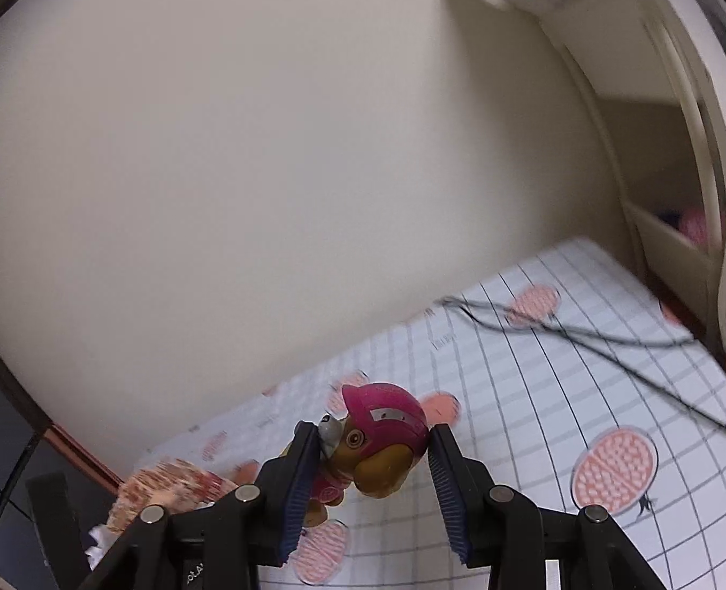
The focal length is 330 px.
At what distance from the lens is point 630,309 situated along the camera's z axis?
0.239 metres

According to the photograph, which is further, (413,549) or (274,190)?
(274,190)

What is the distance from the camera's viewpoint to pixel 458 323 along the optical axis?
0.395m

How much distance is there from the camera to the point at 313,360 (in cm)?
58.5

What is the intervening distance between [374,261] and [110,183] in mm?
524

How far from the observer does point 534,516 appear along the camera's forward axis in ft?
0.179

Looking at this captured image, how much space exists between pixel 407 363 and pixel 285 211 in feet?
0.897

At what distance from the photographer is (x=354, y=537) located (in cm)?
22.8

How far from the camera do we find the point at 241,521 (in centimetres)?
5.6

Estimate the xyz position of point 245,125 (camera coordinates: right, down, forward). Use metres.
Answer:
(-0.164, -0.247, 0.404)

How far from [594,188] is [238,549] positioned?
51.4 cm

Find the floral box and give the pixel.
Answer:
[172, 486]

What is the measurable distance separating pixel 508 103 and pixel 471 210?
161mm

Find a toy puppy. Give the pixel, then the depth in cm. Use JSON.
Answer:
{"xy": [381, 438], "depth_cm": 9.6}

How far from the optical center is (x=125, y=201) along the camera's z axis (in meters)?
0.481

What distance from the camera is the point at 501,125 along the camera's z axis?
14.06 inches

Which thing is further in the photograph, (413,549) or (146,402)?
(146,402)

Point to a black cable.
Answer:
[637, 375]

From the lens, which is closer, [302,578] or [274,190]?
[302,578]

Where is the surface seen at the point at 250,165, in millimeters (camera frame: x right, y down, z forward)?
(-161, -191, 433)
